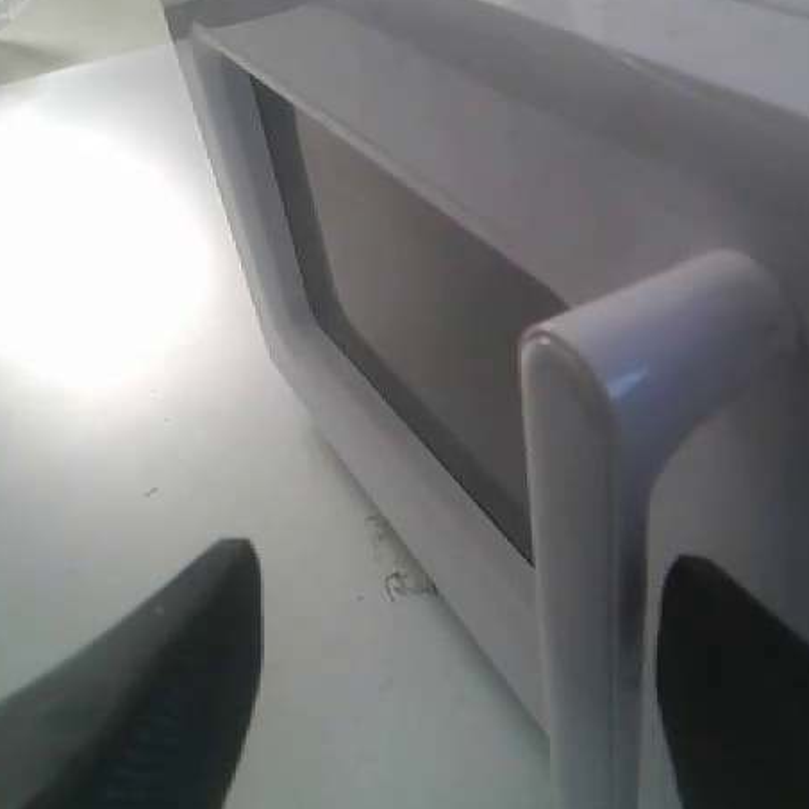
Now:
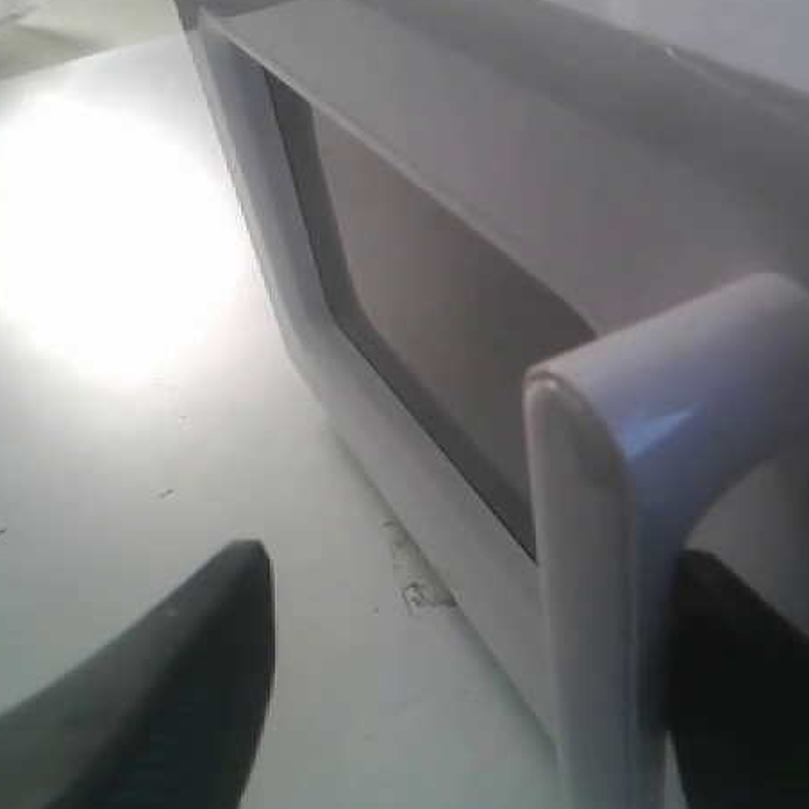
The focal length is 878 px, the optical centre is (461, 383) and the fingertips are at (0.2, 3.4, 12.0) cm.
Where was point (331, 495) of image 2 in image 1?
[313, 491]
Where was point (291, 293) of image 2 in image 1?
[276, 297]
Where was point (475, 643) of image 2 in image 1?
[452, 628]
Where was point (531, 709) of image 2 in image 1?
[513, 691]
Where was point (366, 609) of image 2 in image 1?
[350, 599]
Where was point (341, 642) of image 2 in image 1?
[327, 630]
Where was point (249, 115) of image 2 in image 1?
[236, 120]
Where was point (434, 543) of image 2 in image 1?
[417, 534]
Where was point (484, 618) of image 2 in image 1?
[466, 604]
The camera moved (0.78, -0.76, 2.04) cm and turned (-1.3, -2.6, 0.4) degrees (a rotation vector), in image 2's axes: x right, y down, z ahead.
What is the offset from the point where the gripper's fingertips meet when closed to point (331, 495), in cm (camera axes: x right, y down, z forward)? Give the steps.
Same point in image 1: (313, 491)
Lens distortion: small
With the camera's turn undone = (313, 491) rotated by (1.3, 2.6, -0.4) degrees = (355, 471)
Shift in x = 355 - 331 = 24 px
Pixels from centre = 355 - 461 = -106 px
Depth = (focal length * move right - pixels from centre * move ahead) / shift = (878 * 0.78 - (-106) * 2.04) / 24 = (684.84 - (-216.24)) / 24 = 901.08 / 24 = 37.5 cm
Right of the camera = (x - centre x) * depth / focal length = (331 - 461) * 37.5 / 878 = -5.6 cm
Down from the camera = (y - centre y) * depth / focal length = (495 - 383) * 37.5 / 878 = 4.8 cm
From the fingertips = (right, down, depth) - fingertips = (-5.6, 4.8, 37.5) - (0.2, 3.4, 12.0) = (-5.8, 1.4, 25.5) cm
Between the fingers? no
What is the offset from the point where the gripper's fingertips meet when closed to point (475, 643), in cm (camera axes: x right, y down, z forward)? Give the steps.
Same point in image 1: (452, 628)
Lens distortion: small
With the camera's turn undone = (452, 628) rotated by (1.3, 2.6, -0.4) degrees = (493, 607)
Shift in y = 607 - 643 = -36 px
Pixels from centre = 607 - 383 = 224 px
Depth = (focal length * move down - pixels from centre * move ahead) / shift = (878 * (-0.76) - 224 * 2.04) / (-36) = (-667.28 - 456.96) / (-36) = -1124.24 / (-36) = 31.2 cm
Right of the camera = (x - centre x) * depth / focal length = (475 - 461) * 31.2 / 878 = 0.5 cm
Down from the camera = (y - centre y) * depth / focal length = (643 - 383) * 31.2 / 878 = 9.2 cm
From the fingertips = (right, down, depth) - fingertips = (0.5, 9.2, 31.2) - (0.2, 3.4, 12.0) = (0.3, 5.8, 19.2) cm
Between the fingers? no
